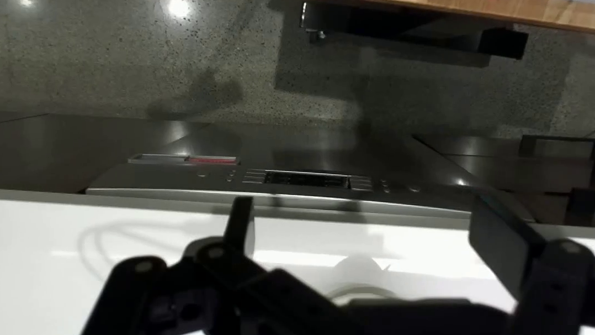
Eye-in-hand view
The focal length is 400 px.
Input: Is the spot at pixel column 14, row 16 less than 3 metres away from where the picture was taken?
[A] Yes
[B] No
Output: A
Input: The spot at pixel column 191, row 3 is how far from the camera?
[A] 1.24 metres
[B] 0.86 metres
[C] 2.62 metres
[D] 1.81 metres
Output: A
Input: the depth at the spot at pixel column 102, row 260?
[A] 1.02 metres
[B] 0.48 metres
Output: B
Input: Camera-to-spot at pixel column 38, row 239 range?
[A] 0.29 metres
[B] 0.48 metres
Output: B
